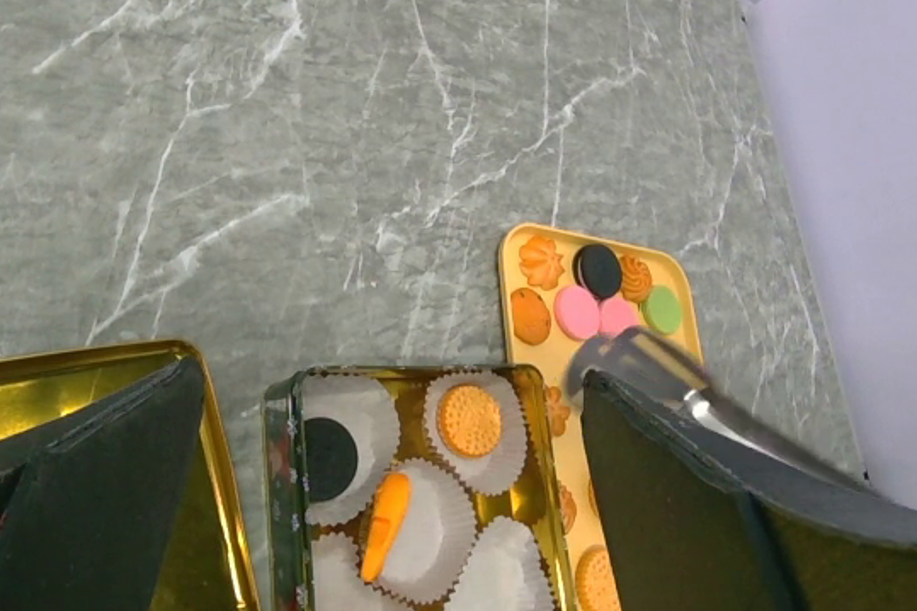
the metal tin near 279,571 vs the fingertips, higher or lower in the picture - Lower
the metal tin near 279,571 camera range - 14 in
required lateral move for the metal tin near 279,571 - Left
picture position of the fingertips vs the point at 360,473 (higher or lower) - Higher
